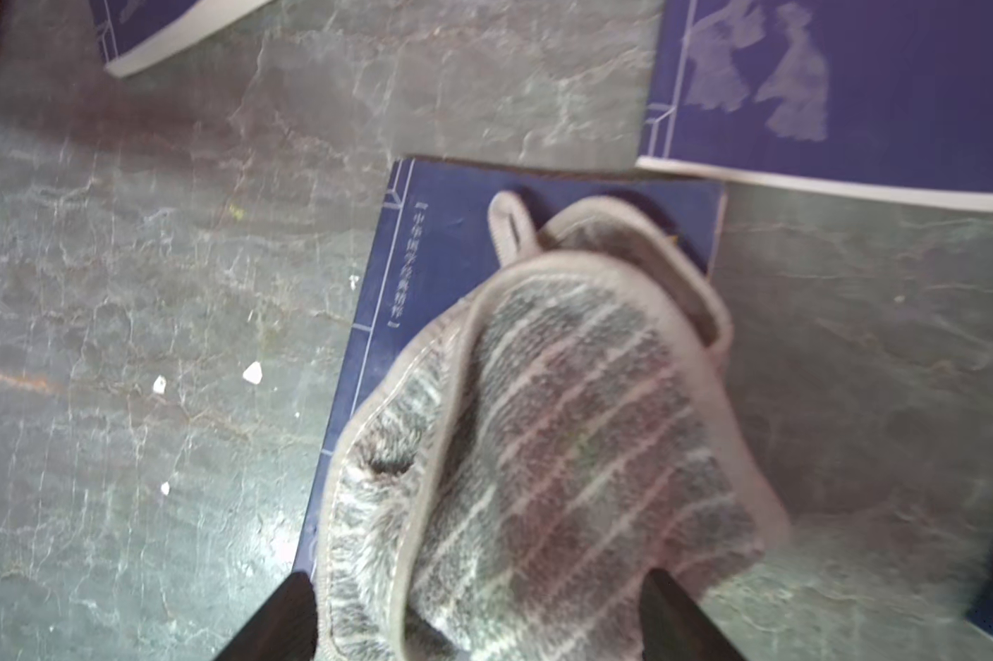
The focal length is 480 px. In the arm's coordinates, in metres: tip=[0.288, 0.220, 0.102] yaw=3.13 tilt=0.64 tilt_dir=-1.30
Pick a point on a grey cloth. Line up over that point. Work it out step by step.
Grey cloth: pixel (539, 466)
Going straight down, the gripper lands at: (507, 551)
Gap right in the picture ≈ 0.009 m
Gap up in the picture ≈ 0.022 m
Picture right, in the arm's axes = (cos(yaw), sin(yaw)) = (cos(3.13), sin(3.13)) = (-1.000, 0.012)
Picture up, in the arm's axes = (-sin(yaw), cos(yaw)) = (-0.012, -1.000)
Move = gap right · picture right + gap up · picture up = 0.009 · (-1.000, 0.012) + 0.022 · (-0.012, -1.000) = (-0.009, -0.022) m
Target = tip + move = (0.288, 0.220) + (-0.009, -0.022) = (0.279, 0.198) m
Distance to move = √((-0.009)² + (-0.022)²) = 0.024 m
Lined up already (within 0.02 m)? 0.024 ≥ 0.02, so no
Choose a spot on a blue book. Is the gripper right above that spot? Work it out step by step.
Blue book: pixel (436, 247)
Going straight down, the gripper lands at: (507, 551)
Gap right in the picture ≈ -0.034 m
Gap up in the picture ≈ 0.098 m
Picture right, in the arm's axes = (cos(yaw), sin(yaw)) = (cos(3.13), sin(3.13)) = (-1.000, 0.012)
Picture up, in the arm's axes = (-sin(yaw), cos(yaw)) = (-0.012, -1.000)
Move = gap right · picture right + gap up · picture up = -0.034 · (-1.000, 0.012) + 0.098 · (-0.012, -1.000) = (0.033, -0.098) m
Target = tip + move = (0.288, 0.220) + (0.033, -0.098) = (0.321, 0.122) m
Distance to move = √(0.033² + (-0.098)²) = 0.103 m
Lined up (within 0.02 m)? 0.103 ≥ 0.02, so no
